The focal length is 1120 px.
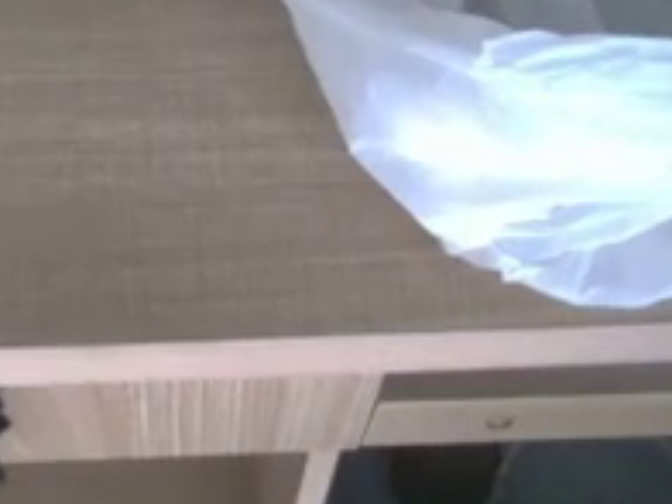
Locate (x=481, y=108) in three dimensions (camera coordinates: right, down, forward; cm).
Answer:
(3.9, -4.0, 32.1)

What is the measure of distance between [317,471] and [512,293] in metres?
0.23

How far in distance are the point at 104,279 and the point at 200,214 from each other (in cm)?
3.9

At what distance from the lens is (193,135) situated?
0.39 metres

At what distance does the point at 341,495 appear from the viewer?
3.438 feet

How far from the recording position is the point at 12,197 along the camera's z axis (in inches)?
14.39

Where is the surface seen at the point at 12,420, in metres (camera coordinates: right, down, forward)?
(-0.121, 0.063, 0.414)

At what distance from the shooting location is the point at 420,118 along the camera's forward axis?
0.33 metres

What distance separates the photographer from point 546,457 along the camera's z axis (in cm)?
108.9

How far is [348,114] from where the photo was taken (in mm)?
352

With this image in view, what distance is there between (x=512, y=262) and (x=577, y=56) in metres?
0.07

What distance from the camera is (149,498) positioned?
3.025 ft

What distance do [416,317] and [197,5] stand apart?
14.6 centimetres

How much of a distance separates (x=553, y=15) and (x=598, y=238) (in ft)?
0.37

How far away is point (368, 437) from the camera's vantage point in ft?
1.58

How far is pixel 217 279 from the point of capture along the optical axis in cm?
36.0

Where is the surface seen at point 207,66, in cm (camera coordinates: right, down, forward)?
(-4.7, -6.6, 40.3)
